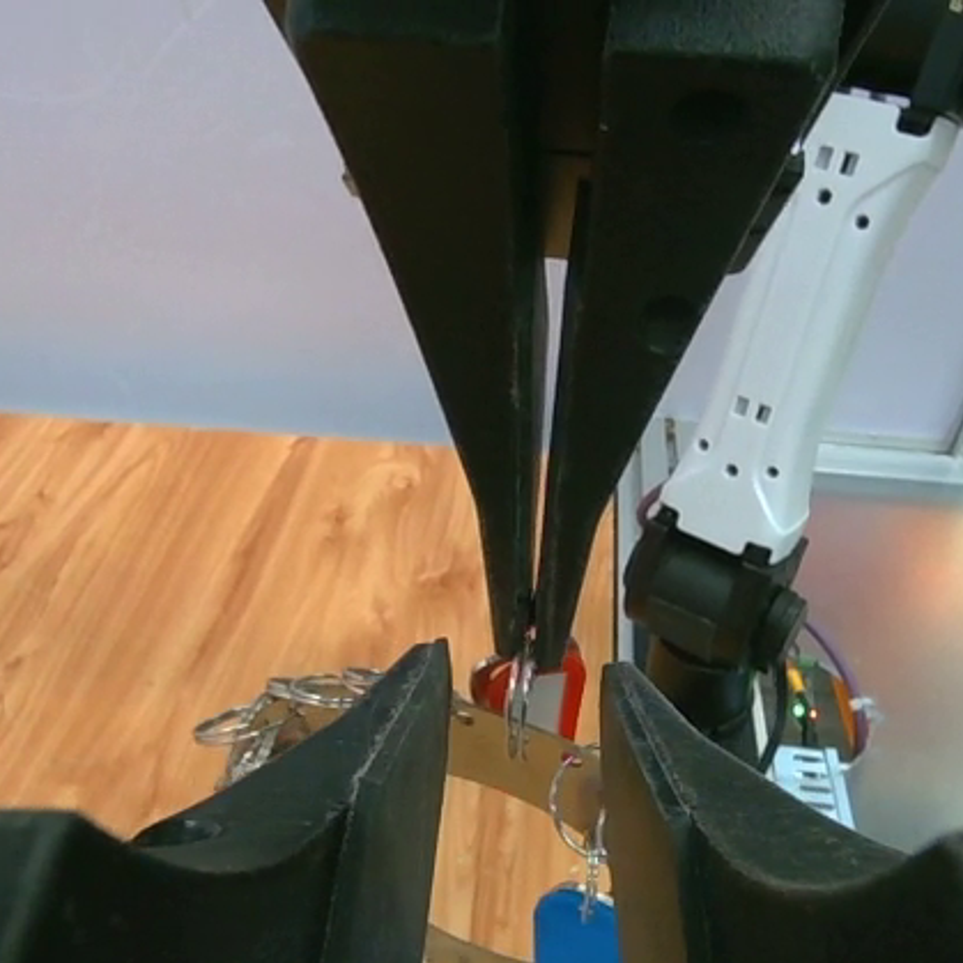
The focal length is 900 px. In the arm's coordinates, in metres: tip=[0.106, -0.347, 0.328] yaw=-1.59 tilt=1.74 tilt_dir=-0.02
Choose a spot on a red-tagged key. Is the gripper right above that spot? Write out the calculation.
Red-tagged key: pixel (557, 690)
Going straight down, the gripper lands at: (517, 671)
Offset right in the image ~ 0.009 m
Offset up in the image ~ 0.017 m (as if seen from straight overhead; perspective puts the point's pixel below the landing spot)
Image right, in the arm's axes = (cos(yaw), sin(yaw)) = (cos(-1.59), sin(-1.59)) = (-0.019, -1.000)
Image up, in the arm's axes = (-sin(yaw), cos(yaw)) = (1.000, -0.019)
Move = offset right * image right + offset up * image up = 0.009 * (-0.019, -1.000) + 0.017 * (1.000, -0.019) = (0.017, -0.009) m
Target = tip + move = (0.106, -0.347) + (0.017, -0.009) = (0.123, -0.356) m
Distance to move = sqrt(0.017**2 + (-0.009)**2) = 0.019 m
Lined up (within 0.02 m)? 0.019 < 0.02, so yes
